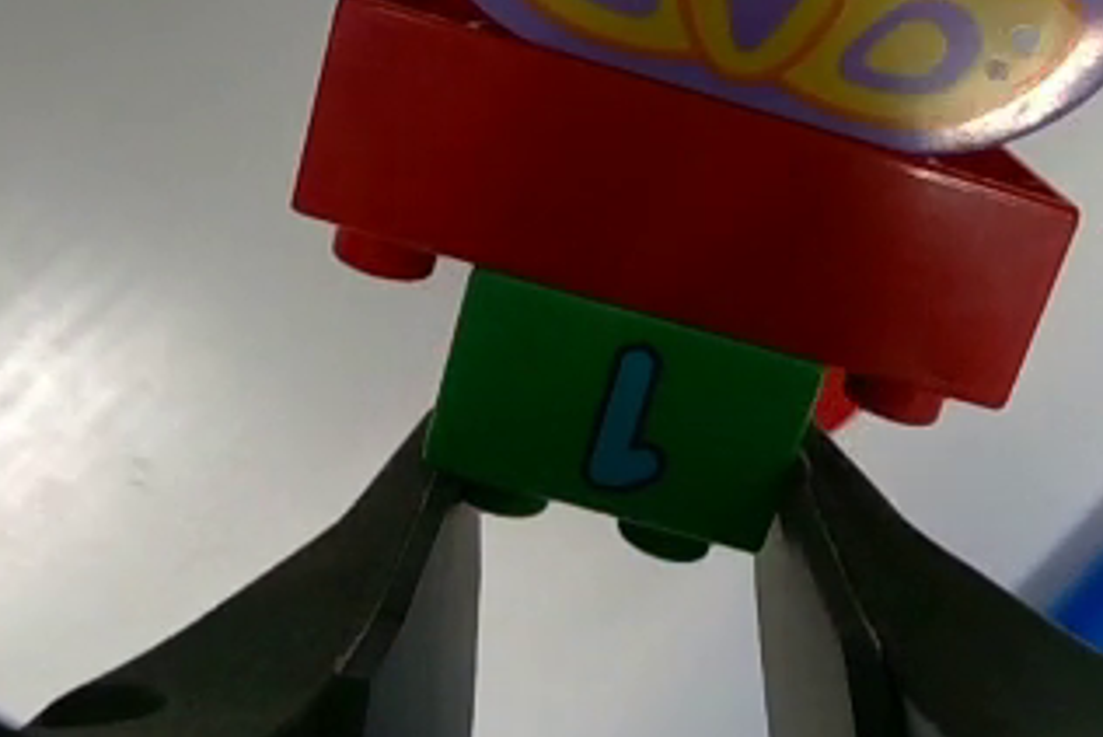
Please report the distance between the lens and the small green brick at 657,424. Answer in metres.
0.118

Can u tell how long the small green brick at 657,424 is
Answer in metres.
0.031

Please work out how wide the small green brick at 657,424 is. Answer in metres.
0.018

